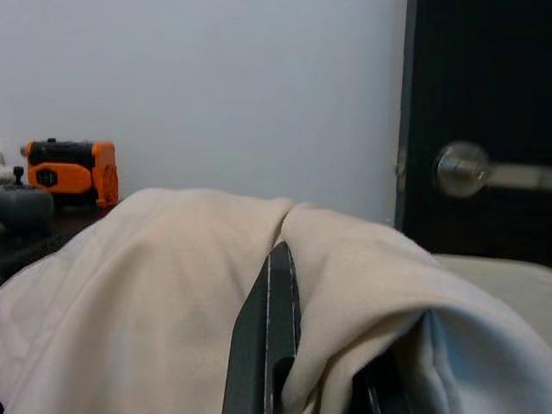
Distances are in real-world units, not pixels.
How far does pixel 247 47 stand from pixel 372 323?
538 mm

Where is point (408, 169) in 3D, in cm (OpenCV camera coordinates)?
(17.2, -5.0, 46.6)

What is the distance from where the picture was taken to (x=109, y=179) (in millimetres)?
484

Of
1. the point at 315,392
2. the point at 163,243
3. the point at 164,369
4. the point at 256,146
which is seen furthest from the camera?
the point at 256,146

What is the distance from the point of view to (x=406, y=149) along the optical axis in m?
0.463

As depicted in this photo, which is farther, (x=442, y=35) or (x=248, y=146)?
(x=248, y=146)

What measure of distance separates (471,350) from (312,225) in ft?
0.175

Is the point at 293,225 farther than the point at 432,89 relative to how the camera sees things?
No

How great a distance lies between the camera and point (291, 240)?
0.106m

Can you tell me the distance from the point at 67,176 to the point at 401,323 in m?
0.480

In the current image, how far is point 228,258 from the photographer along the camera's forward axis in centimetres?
11.3

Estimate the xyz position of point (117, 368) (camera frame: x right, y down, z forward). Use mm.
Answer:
(-41, 42, 89)

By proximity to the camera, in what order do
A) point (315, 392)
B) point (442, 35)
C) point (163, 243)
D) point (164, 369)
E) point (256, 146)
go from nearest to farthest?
point (315, 392) → point (164, 369) → point (163, 243) → point (442, 35) → point (256, 146)

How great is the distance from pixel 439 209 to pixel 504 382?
1.455 ft

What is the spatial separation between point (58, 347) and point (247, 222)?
0.067 meters

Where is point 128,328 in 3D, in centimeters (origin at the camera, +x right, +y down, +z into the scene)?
(-4.1, 3.3, 9.5)

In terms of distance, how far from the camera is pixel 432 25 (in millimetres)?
426

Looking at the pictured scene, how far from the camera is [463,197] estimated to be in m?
0.458

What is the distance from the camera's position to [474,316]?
2.40 inches

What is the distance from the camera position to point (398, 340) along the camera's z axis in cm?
6.3

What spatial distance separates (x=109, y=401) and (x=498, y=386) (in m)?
0.085

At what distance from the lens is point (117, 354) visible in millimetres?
92

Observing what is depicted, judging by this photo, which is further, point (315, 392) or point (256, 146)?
point (256, 146)
